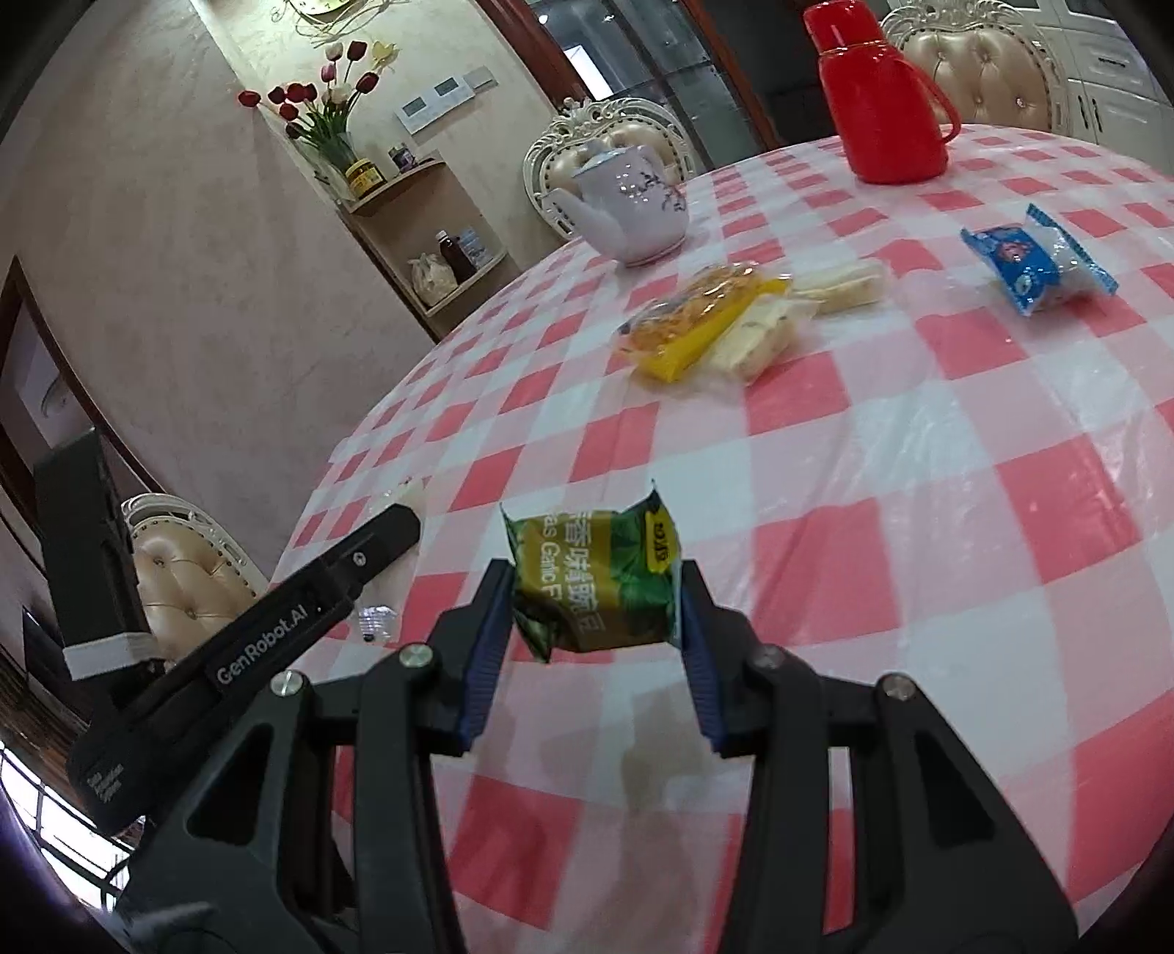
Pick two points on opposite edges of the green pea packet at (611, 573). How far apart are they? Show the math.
Actual span ≈ 4.2 cm
Edges: (514, 588), (679, 564)
Apparent span = √((679 - 514)² + (588 - 564)²) = 167 px
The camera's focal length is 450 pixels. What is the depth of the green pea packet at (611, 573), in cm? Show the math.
Depth = focal length · actual span / apparent span = 450 · 4.2 / 167 = 11.3 cm
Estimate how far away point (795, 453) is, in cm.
19.2
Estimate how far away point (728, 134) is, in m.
1.368
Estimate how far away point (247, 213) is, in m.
0.701
